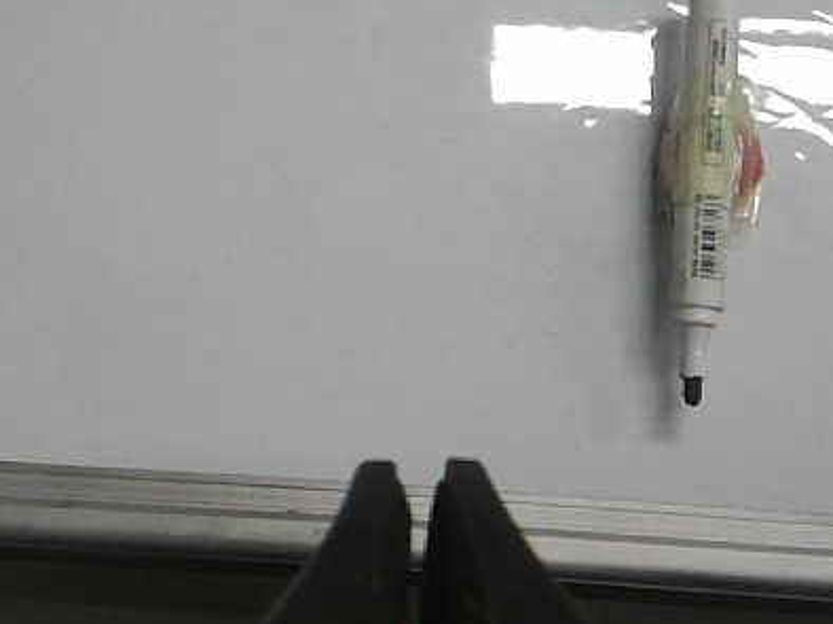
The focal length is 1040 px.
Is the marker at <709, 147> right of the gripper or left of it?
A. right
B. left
A. right

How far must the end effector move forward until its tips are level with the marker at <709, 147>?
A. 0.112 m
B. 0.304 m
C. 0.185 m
C. 0.185 m

